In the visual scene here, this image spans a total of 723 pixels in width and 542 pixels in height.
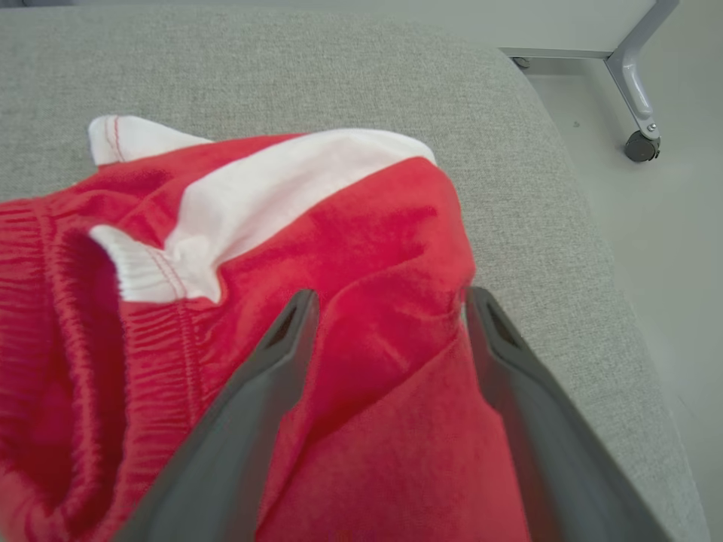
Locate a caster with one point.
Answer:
(641, 147)

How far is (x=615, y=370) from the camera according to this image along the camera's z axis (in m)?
0.177

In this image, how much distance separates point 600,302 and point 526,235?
0.175ft

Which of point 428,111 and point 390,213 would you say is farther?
point 428,111

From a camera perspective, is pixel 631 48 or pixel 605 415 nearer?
pixel 605 415

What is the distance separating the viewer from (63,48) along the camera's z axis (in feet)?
0.508

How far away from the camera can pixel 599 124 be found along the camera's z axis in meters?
0.746

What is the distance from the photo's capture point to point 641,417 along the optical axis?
171 millimetres

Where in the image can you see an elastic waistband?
(158, 351)

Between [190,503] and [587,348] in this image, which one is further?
[587,348]

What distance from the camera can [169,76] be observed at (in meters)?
0.162

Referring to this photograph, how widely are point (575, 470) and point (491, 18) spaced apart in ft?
2.251

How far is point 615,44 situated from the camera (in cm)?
64.0

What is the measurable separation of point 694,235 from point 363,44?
28.57 inches

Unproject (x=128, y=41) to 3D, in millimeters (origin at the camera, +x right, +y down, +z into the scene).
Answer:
(-104, -102, 164)

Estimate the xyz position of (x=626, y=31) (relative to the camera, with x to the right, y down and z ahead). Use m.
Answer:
(0.466, -0.423, 0.613)

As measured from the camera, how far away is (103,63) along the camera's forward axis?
156 millimetres

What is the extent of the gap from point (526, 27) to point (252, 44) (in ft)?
1.945

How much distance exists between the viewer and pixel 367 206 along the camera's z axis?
0.444 ft
